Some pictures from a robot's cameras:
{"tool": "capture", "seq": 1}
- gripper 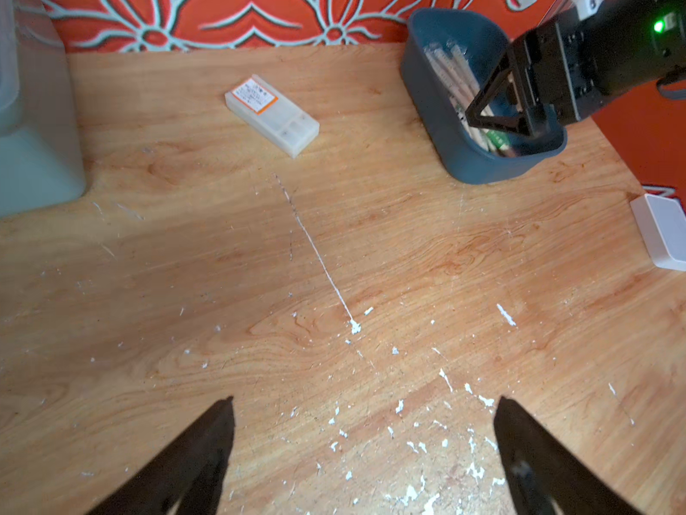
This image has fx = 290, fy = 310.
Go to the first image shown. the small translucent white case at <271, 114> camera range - 32.3 cm
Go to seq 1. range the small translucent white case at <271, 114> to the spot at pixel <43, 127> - 18.3 cm
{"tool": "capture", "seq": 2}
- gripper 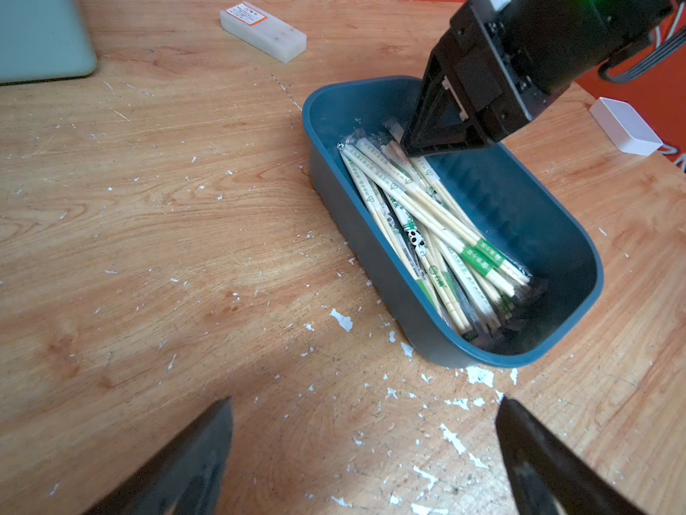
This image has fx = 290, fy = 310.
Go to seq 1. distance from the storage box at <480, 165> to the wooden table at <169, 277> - 33.8 cm
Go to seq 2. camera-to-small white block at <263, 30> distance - 35.6 cm
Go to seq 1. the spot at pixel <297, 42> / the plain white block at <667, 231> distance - 59.3 cm
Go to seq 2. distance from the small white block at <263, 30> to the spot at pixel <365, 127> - 19.3 cm
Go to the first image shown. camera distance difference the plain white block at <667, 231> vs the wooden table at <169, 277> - 12.3 cm
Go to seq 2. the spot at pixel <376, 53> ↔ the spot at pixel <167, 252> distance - 38.7 cm
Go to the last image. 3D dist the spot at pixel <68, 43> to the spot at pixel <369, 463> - 38.3 cm
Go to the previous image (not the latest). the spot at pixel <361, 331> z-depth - 27.3 cm
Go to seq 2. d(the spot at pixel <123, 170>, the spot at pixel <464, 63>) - 26.7 cm
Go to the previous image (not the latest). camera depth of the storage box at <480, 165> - 32.2 cm
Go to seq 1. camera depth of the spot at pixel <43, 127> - 20.9 cm
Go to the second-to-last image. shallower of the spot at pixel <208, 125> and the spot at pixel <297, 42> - the spot at pixel <208, 125>
